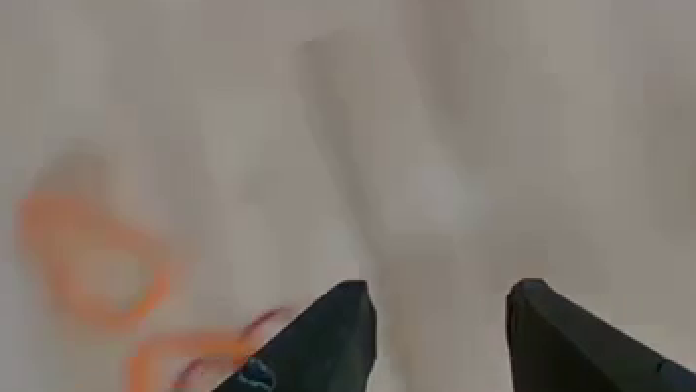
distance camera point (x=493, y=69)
22.1cm

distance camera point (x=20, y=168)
27.8cm

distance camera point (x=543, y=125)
21.6cm

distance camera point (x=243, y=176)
24.8cm

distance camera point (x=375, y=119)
23.3cm

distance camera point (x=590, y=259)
21.0cm

